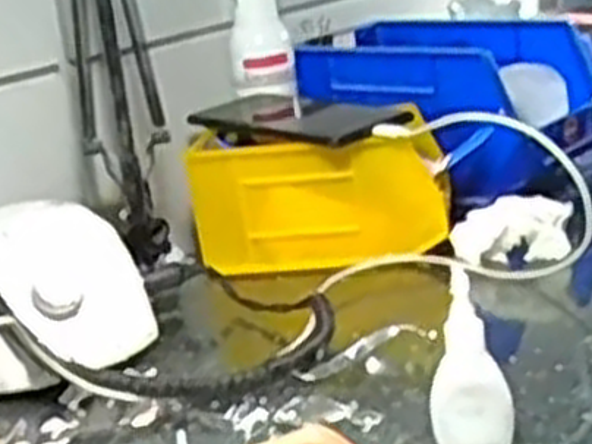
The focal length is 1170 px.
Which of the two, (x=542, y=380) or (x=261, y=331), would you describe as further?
(x=261, y=331)

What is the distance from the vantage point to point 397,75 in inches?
35.11

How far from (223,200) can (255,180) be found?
25 mm

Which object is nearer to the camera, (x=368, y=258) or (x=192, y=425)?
(x=192, y=425)

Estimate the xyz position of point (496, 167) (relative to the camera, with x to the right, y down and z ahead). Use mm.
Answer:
(145, -39, 842)

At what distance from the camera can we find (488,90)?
0.833 metres

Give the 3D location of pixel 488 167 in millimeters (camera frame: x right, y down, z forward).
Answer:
(140, -39, 844)

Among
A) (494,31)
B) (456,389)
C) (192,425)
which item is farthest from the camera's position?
(494,31)

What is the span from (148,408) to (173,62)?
1.193ft

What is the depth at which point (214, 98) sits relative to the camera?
910mm

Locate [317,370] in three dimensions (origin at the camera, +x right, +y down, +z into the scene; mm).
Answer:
(11, 80, 629)

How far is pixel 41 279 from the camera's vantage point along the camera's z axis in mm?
647

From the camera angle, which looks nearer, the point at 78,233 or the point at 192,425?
the point at 192,425

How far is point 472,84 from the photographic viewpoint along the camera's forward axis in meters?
0.846

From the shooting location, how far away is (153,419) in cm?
60.2

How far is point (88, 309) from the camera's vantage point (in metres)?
0.656

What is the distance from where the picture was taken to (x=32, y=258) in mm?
661

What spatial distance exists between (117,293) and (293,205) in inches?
5.98

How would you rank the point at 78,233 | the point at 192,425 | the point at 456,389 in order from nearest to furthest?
the point at 456,389
the point at 192,425
the point at 78,233

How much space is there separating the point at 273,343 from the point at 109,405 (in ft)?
0.398

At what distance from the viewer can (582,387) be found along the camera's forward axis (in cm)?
57.0

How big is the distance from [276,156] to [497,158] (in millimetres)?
175
